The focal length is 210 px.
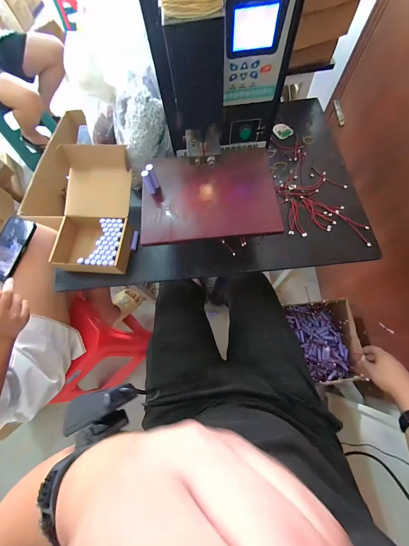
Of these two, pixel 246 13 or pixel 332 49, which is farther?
pixel 332 49

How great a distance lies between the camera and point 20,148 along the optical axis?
1.396 m

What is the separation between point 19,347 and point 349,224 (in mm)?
854

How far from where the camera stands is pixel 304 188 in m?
0.567

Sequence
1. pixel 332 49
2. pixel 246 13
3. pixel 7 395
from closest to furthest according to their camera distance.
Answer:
pixel 246 13 < pixel 7 395 < pixel 332 49

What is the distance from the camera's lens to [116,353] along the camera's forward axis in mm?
823

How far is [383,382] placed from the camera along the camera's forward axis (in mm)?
450

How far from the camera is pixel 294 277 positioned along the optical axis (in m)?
1.133

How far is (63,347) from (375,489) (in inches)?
40.68

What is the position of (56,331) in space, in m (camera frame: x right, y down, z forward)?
(-0.408, 0.160, 0.572)

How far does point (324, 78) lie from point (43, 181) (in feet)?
4.464

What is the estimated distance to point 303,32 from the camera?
1.840 ft

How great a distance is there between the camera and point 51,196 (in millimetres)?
1043

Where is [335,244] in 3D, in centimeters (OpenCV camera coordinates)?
(31.8, -6.8, 50.8)

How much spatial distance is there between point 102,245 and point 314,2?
774 mm

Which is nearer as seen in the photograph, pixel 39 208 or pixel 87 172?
pixel 87 172

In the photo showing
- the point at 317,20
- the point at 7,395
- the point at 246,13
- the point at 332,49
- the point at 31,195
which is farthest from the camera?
the point at 31,195

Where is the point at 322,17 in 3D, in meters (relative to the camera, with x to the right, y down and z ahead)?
(0.306, -0.661, 0.545)

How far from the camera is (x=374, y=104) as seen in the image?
72.0cm

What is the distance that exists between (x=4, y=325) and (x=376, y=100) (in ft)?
4.008

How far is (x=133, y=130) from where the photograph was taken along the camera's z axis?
1.538 ft

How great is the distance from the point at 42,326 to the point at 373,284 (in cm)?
106.9

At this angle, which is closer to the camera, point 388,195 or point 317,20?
point 317,20
